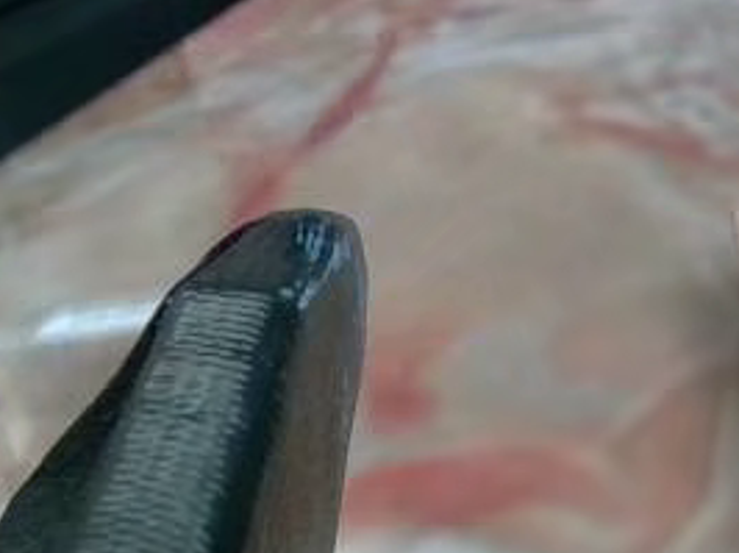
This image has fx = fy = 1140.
Q1. Is the spot at pixel <415, 340> set back farther from the camera than the spot at pixel <301, 37>? Yes or no?
A1. no

Q2. In the actual world, the spot at pixel <415, 340> is how far from the spot at pixel <509, 265>? Give it in mm.
A2. 43 mm

Q3. Compute the depth of the spot at pixel <368, 123> in camera coordinates. Give it in mm.
A3. 463 mm

Q4. Depth comparison between the spot at pixel <334, 304> and the spot at pixel <270, 118>: which is farther?
A4. the spot at pixel <270, 118>

Q5. Give me the direct distance from the spot at pixel <334, 304> to the spot at pixel <301, 37>. Give it in mm.
A5. 531 mm

